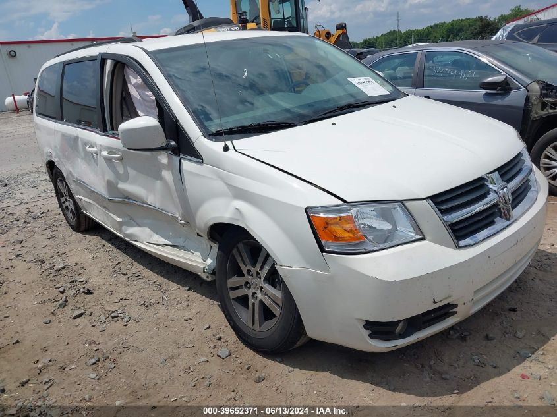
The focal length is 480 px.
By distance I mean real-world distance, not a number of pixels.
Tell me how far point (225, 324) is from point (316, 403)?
996 mm

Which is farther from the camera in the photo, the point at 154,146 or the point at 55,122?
the point at 55,122

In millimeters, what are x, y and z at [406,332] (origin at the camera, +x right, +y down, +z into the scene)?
(627, 608, 2377)

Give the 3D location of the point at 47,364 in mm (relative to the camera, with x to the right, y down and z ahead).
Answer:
(-1478, 998, 3096)

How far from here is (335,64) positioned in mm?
3852

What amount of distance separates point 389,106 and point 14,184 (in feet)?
23.2

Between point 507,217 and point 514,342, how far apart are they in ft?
2.37

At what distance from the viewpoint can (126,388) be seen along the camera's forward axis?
2.78m

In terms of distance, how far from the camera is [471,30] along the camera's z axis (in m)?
54.6

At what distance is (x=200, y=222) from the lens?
9.85 ft

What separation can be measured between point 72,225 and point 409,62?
4462mm

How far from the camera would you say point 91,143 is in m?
4.03

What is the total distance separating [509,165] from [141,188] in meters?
2.46

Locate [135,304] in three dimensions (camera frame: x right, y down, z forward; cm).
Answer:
(-110, 73, 372)

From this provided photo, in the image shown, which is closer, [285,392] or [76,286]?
[285,392]

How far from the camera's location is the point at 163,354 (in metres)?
3.04

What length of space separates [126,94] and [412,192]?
253 centimetres

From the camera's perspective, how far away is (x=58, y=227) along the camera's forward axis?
223 inches

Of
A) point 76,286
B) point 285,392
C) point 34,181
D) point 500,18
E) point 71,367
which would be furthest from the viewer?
point 500,18

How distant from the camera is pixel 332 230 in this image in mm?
2283

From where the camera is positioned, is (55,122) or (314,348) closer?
(314,348)

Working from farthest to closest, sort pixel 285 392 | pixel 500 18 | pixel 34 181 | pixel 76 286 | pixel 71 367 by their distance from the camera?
pixel 500 18, pixel 34 181, pixel 76 286, pixel 71 367, pixel 285 392

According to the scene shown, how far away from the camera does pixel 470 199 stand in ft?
8.04
